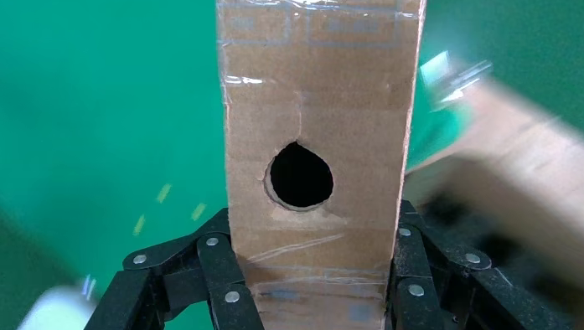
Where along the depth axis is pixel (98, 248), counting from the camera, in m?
Approximately 0.560m.

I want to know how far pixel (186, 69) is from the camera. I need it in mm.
The camera is 546mm from pixel (186, 69).

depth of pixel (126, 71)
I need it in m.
It's about 0.561m away.

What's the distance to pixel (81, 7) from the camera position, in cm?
57.7cm, roughly.

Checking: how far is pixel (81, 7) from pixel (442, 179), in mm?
Straight line: 594mm.

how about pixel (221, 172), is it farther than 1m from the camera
No

